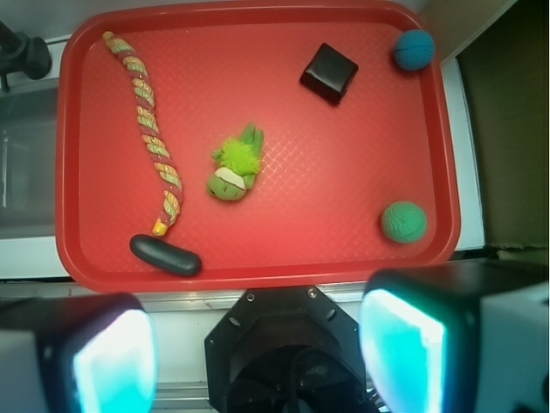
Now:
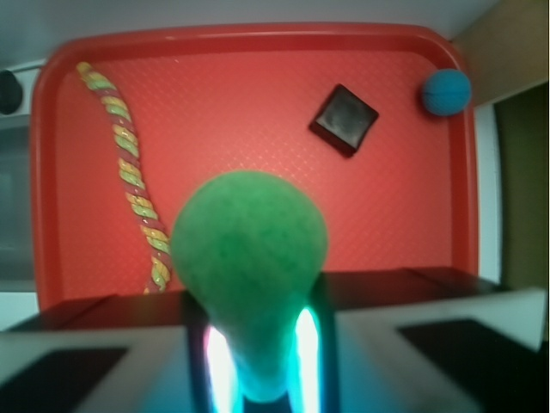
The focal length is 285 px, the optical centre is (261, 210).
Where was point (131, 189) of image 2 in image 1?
[148, 131]
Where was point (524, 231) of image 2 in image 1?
[496, 166]
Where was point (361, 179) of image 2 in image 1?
[347, 124]
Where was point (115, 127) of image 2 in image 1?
[135, 81]
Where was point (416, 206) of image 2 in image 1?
[397, 147]
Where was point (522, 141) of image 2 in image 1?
[484, 89]
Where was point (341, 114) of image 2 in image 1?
[326, 66]
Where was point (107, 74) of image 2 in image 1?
[128, 41]
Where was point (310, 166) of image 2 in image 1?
[303, 113]
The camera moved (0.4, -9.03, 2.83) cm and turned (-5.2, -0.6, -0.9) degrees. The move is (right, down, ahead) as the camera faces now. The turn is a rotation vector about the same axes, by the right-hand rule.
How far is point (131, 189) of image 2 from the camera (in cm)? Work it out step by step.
In image 1: (148, 131)
Lens distortion: small
Corrected for the turn = (148, 131) rotated by (5.2, 0.6, 0.9) degrees = (150, 101)
Shift in y = 101 - 189 = -88 px
Pixels from centre = 101 - 210 = -109 px
Depth = (focal length * move down - pixels from centre * move ahead) / shift = (285 * (-9.03) - (-109) * 2.83) / (-88) = (-2573.55 - (-308.47)) / (-88) = -2265.08 / (-88) = 25.7 cm
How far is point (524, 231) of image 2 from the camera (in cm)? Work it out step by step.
In image 1: (496, 166)
Lens distortion: too large to triangulate
Estimated depth: about 25.1 cm
